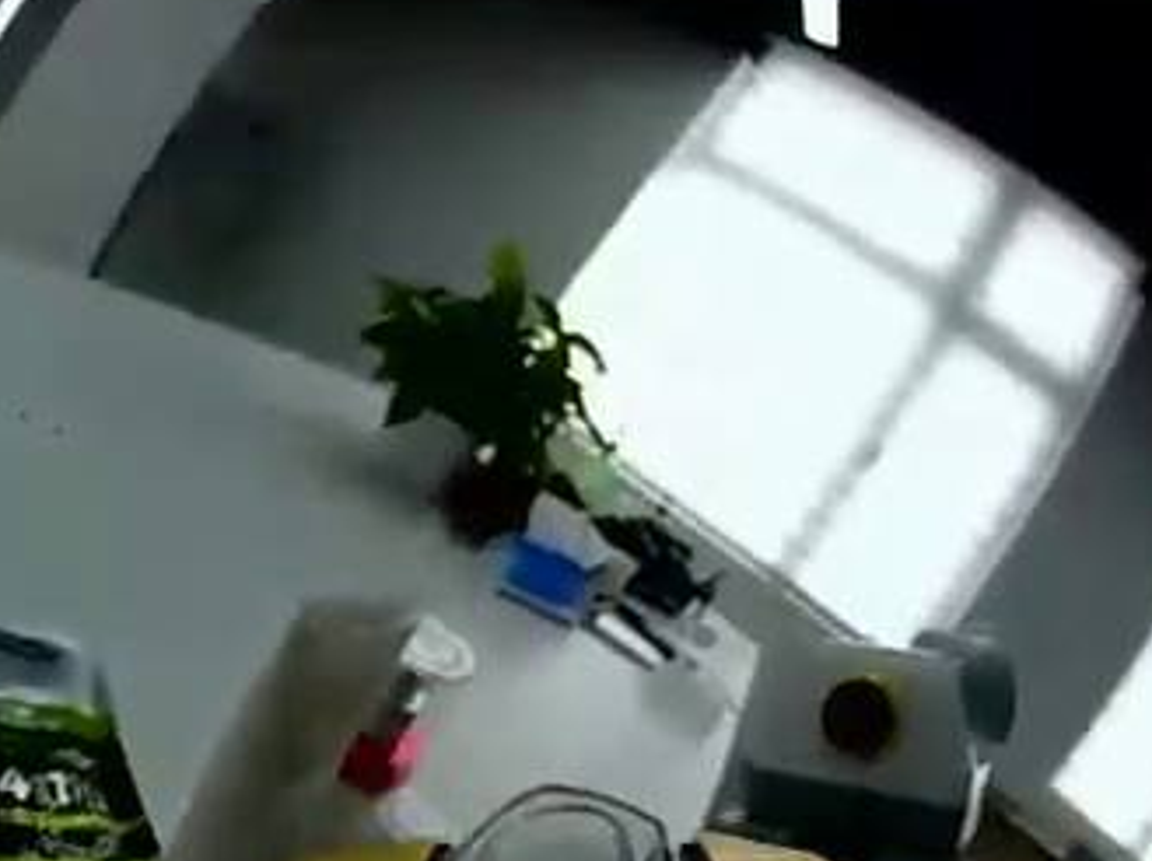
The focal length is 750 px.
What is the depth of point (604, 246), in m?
2.52
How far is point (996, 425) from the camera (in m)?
2.16
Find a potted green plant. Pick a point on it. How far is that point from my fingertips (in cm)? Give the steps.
Where the fingertips would meet: at (531, 816), depth ≈ 12.4 cm
Potted green plant: at (477, 365), depth ≈ 104.8 cm
Forward = object depth − fingertip depth = 104.8 − 12.4 = 92.4 cm
Right of the fingertips ≈ -9.6 cm
Down from the fingertips ≈ -28.6 cm
Distance = √(forward² + right² + down²) = √(92.4² + (-9.6)² + (-28.6)²) = 97.2 cm
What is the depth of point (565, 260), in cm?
251.3
